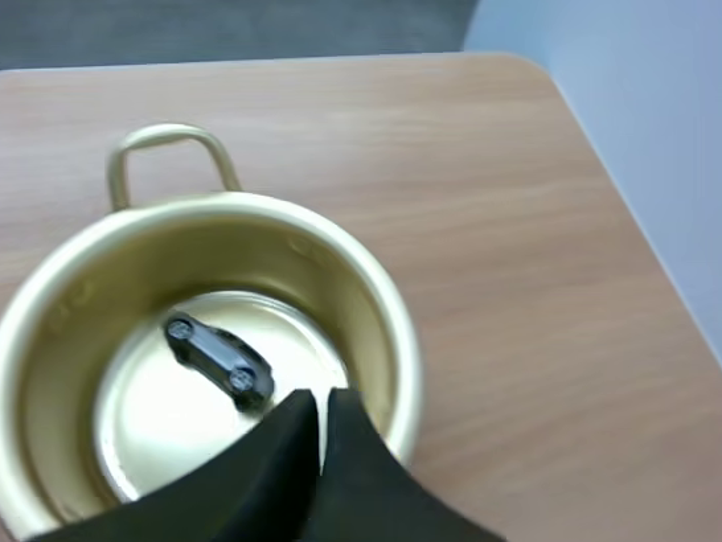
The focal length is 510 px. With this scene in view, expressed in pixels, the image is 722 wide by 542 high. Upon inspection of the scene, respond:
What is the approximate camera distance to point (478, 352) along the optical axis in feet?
0.992

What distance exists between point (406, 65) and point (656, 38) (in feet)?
0.593

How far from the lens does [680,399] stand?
0.306m

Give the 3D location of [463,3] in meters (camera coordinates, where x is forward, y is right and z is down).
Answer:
(1.569, 0.319, -0.833)

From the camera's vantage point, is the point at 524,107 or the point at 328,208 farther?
the point at 524,107

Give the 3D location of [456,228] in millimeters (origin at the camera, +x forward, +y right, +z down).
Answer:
(344, 65, -29)

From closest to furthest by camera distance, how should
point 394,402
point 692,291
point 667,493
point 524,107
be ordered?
point 394,402 → point 667,493 → point 692,291 → point 524,107

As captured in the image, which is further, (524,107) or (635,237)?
(524,107)

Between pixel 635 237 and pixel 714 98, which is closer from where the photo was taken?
pixel 714 98

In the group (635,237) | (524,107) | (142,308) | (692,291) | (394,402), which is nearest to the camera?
(394,402)

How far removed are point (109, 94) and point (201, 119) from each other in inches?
2.54

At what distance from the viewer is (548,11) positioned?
0.426 m

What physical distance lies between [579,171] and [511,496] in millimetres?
247

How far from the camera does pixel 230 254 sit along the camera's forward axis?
250mm

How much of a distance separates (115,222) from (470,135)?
0.869 ft

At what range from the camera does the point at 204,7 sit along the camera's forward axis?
1368 millimetres

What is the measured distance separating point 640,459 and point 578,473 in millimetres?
42

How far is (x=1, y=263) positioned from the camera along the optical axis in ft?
0.938

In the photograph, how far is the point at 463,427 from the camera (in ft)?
0.916

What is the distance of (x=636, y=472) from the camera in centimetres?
28.1

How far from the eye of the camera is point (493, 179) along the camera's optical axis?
0.370 metres

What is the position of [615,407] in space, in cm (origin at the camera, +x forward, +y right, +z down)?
(29.8, 15.2, 8.2)

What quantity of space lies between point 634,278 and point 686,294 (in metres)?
0.035
